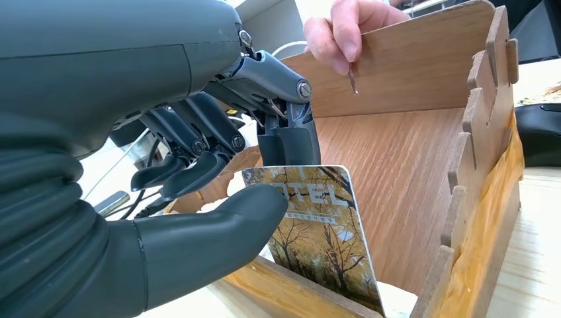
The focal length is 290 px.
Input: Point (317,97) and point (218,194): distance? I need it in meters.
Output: Roughly 0.13 meters.
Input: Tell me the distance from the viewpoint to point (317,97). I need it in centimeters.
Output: 26 centimeters.
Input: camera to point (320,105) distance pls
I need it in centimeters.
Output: 26 centimeters, roughly.
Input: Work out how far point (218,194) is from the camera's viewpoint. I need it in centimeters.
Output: About 26 centimeters.
